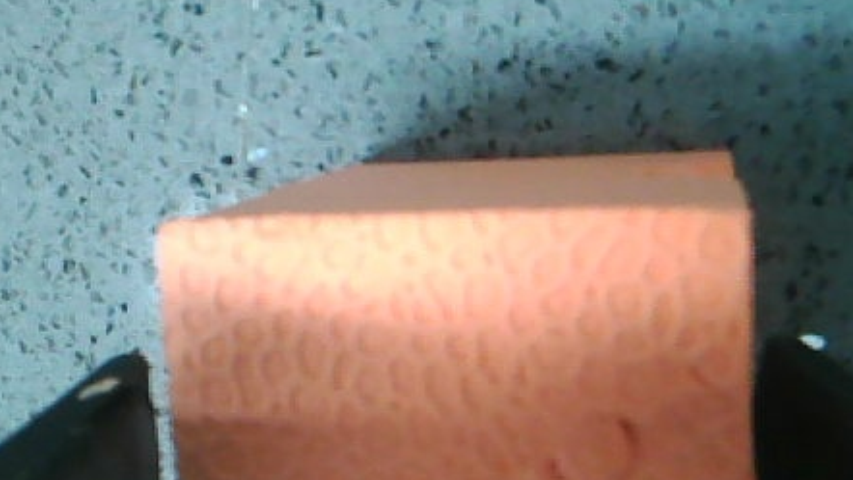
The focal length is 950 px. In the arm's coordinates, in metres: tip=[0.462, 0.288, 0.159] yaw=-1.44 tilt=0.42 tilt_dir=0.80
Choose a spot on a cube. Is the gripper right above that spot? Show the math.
Cube: pixel (460, 392)
Spot straight below the gripper: (475, 419)
Error right in the picture ≈ 0.007 m
Error up in the picture ≈ 0.011 m
Picture right, in the arm's axes = (cos(yaw), sin(yaw)) = (cos(-1.44), sin(-1.44)) = (0.130, -0.991)
Picture up, in the arm's axes = (-sin(yaw), cos(yaw)) = (0.991, 0.130)
Move = error right × picture right + error up × picture up = 0.007 × (0.130, -0.991) + 0.011 × (0.991, 0.130) = (0.012, -0.006) m
Target = tip + move = (0.462, 0.288) + (0.012, -0.006) = (0.474, 0.282) m
Distance to move = √(0.012² + (-0.006)²) = 0.013 m
Lined up (within 0.02 m)? 0.013 < 0.02, so yes
